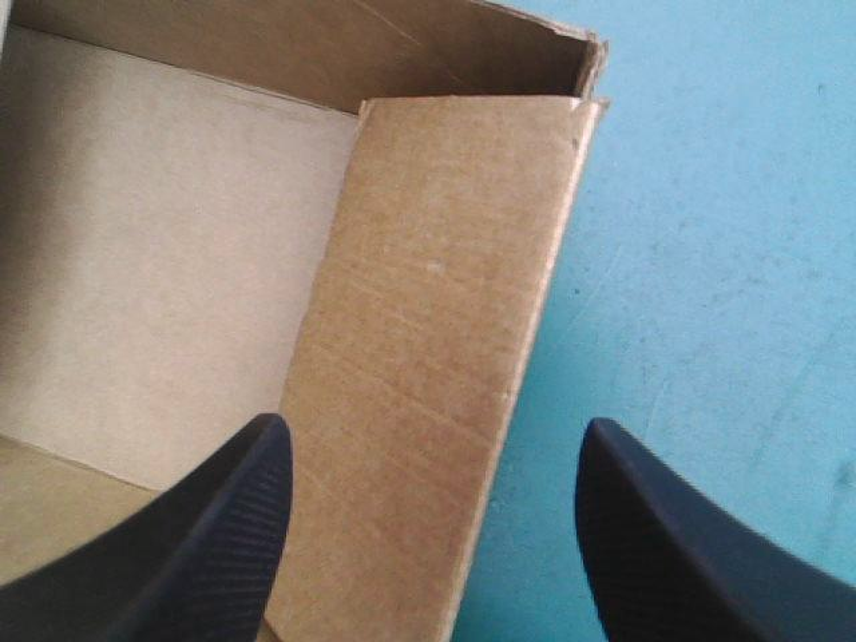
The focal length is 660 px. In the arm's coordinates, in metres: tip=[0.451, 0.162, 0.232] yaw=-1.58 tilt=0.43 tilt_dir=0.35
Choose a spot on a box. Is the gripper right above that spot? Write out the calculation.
Box: pixel (260, 194)
Going straight down, the gripper lands at: (457, 425)
Gap right in the image ≈ -0.096 m
Gap up in the image ≈ 0.076 m
Image right, in the arm's axes = (cos(yaw), sin(yaw)) = (cos(-1.58), sin(-1.58)) = (-0.009, -1.000)
Image up, in the arm's axes = (-sin(yaw), cos(yaw)) = (1.000, -0.009)
Move = gap right × image right + gap up × image up = -0.096 × (-0.009, -1.000) + 0.076 × (1.000, -0.009) = (0.077, 0.095) m
Goal = tip + move = (0.451, 0.162) + (0.077, 0.095) = (0.528, 0.257) m
Distance to move = √(0.077² + 0.095²) = 0.122 m
Lined up (within 0.02 m)? 0.122 ≥ 0.02, so no
